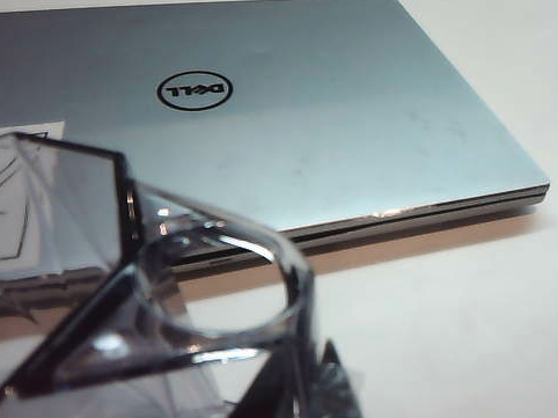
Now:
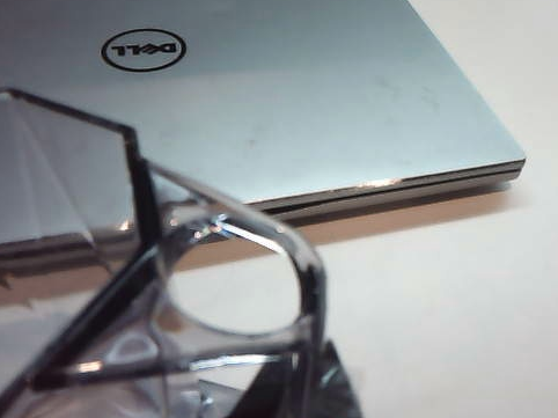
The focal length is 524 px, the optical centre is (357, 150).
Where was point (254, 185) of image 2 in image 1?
[299, 213]
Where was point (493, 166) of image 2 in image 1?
[519, 190]
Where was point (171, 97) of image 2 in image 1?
[222, 133]
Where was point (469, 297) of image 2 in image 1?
[502, 313]
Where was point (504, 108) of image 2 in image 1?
[524, 137]
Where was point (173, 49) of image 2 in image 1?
[221, 89]
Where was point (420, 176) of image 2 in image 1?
[452, 201]
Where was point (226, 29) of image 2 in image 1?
[266, 70]
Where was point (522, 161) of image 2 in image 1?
[546, 186]
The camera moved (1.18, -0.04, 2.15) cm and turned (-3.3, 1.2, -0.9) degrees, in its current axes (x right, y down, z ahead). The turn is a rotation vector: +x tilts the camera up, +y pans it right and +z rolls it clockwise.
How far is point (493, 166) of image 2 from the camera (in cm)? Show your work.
Same point in image 1: (519, 190)
Lens distortion: small
Without the rotation = (519, 190) rotated by (3.3, -1.2, 0.9) degrees = (506, 162)
Parallax in x = 506 - 493 = 13 px
Pixels from centre = 506 - 357 = 149 px
Depth = (focal length * move right - pixels from centre * move ahead) / parallax = (524 * 1.18 - 149 * 2.15) / 13 = (618.32 - 320.35) / 13 = 297.97 / 13 = 22.9 cm
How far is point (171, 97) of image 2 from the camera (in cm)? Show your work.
Same point in image 1: (222, 133)
Lens distortion: small
Without the rotation = (222, 133) rotated by (3.3, -1.2, 0.9) degrees = (210, 100)
Parallax in x = 210 - 171 = 39 px
Pixels from centre = 210 - 357 = -147 px
Depth = (focal length * move right - pixels from centre * move ahead) / parallax = (524 * 1.18 - (-147) * 2.15) / 39 = (618.32 - (-316.05)) / 39 = 934.37 / 39 = 24.0 cm
